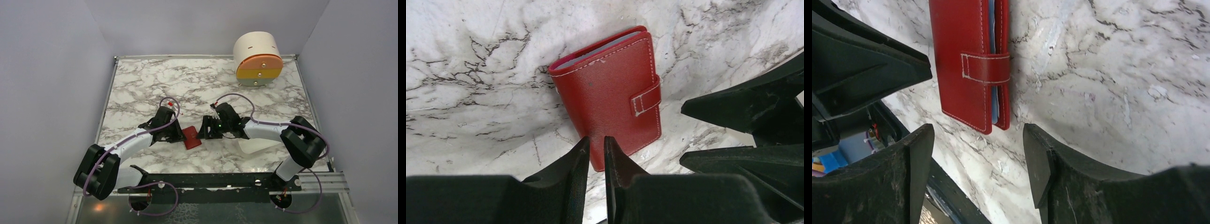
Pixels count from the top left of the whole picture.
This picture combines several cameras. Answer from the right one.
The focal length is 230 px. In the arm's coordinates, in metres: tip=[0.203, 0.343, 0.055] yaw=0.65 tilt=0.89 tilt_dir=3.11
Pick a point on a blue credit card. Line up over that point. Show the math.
Blue credit card: at (991, 9)
Spot straight below the gripper: (1009, 112)
Error right in the picture ≈ -0.009 m
Error up in the picture ≈ 0.072 m
Picture right, in the arm's axes = (cos(yaw), sin(yaw)) = (cos(0.65), sin(0.65)) = (0.796, 0.605)
Picture up, in the arm's axes = (-sin(yaw), cos(yaw)) = (-0.605, 0.796)
Move = error right × picture right + error up × picture up = -0.009 × (0.796, 0.605) + 0.072 × (-0.605, 0.796) = (-0.051, 0.052) m
Goal = tip + move = (0.203, 0.343) + (-0.051, 0.052) = (0.152, 0.395) m
Distance to move = √((-0.051)² + 0.052²) = 0.073 m
Already lined up (within 0.02 m)? 0.073 ≥ 0.02, so no
